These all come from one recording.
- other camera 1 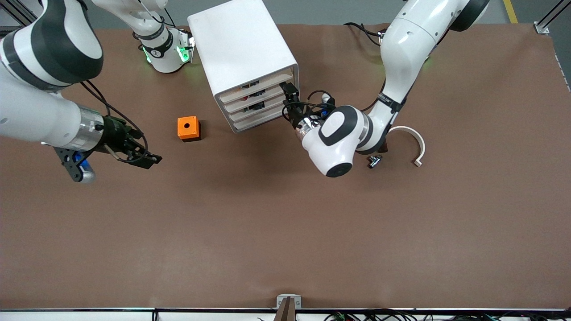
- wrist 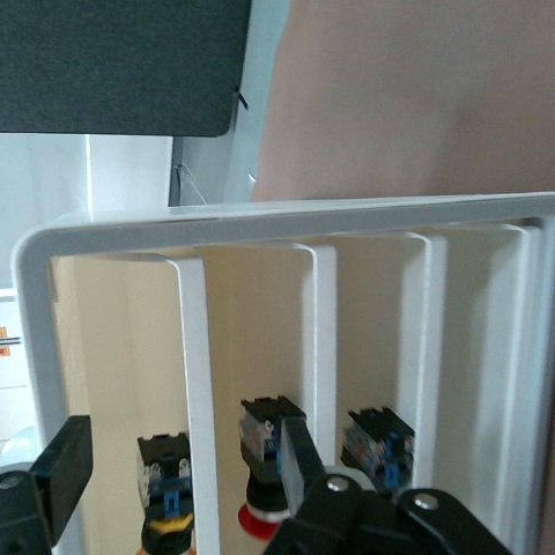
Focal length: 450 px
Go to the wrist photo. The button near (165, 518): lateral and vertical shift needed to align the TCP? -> left by 0.016 m / down by 0.074 m
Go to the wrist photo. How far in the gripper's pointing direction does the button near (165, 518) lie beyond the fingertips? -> about 0.073 m
